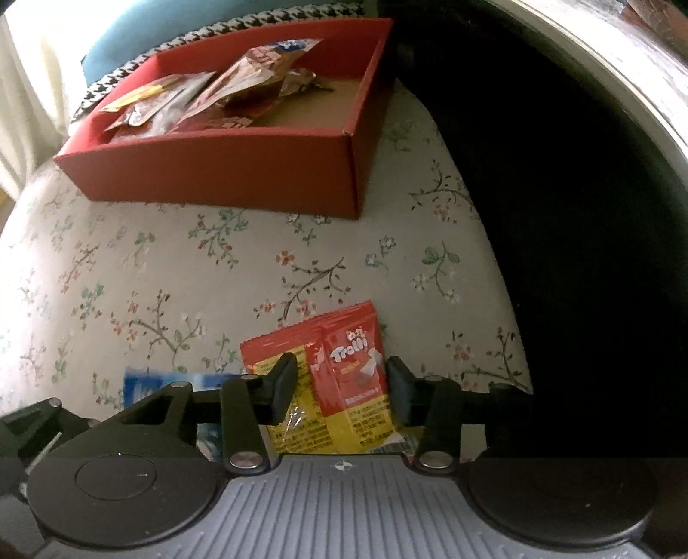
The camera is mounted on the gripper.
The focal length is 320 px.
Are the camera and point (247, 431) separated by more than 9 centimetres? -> no
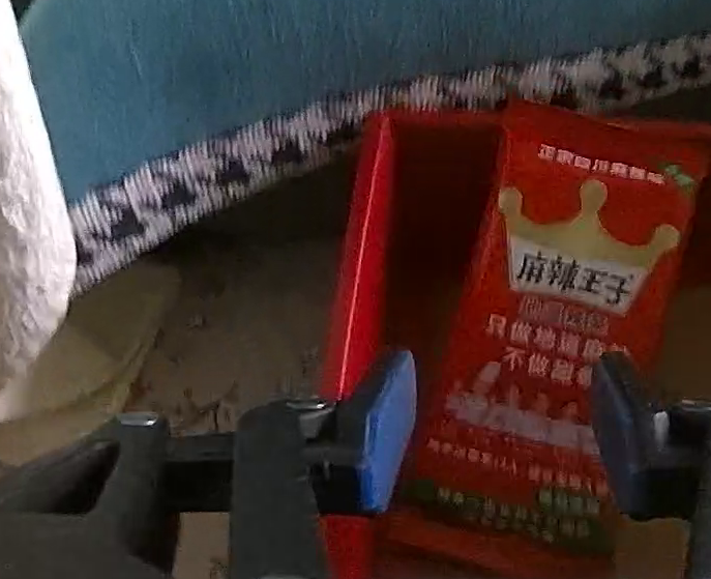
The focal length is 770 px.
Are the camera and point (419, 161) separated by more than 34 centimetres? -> no
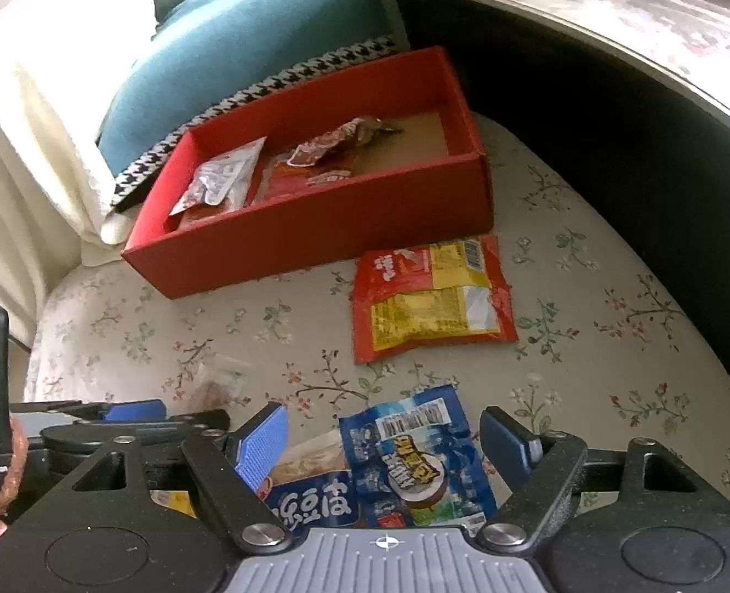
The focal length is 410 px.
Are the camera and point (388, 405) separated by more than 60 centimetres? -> no
